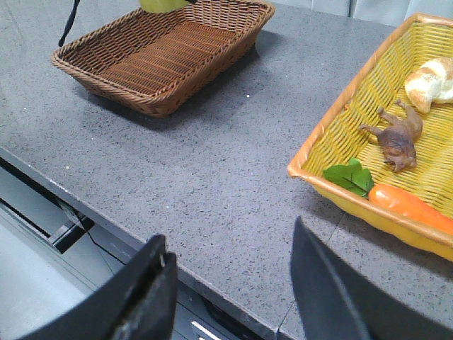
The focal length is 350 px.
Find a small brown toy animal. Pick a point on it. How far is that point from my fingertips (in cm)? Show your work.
Where the fingertips would meet: at (233, 257), depth ≈ 11.7 cm
Small brown toy animal: at (397, 139), depth ≈ 41.1 cm
Forward = object depth − fingertip depth = 41.1 − 11.7 = 29.4 cm
Right of the fingertips ≈ 20.0 cm
Down from the fingertips ≈ -5.7 cm
Total distance = √(forward² + right² + down²) = √(29.4² + 20.0² + (-5.7)²) = 36.0 cm
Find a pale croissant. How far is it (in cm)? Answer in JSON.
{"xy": [428, 85], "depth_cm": 46.6}
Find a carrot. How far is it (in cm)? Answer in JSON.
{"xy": [391, 197], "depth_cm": 34.8}
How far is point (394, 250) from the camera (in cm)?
35.8
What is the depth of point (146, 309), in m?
0.07
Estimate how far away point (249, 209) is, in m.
0.41
